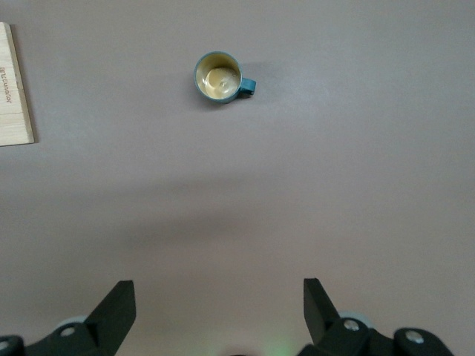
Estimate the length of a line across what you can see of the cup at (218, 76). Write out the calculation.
True span ≈ 9.7 cm
Edges: (201, 57), (236, 97)
Apparent span = √((236 - 201)² + (97 - 57)²) = 53 px
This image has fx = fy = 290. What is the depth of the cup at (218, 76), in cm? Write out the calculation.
Depth = focal length × true span / apparent span = 290 × 9.7 / 53 = 53.1 cm
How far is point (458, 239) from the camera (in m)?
0.612
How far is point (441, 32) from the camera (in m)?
0.547
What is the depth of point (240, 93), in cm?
56.7
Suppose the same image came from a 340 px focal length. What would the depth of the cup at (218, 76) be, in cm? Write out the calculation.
Depth = focal length × true span / apparent span = 340 × 9.7 / 53 = 62.2 cm
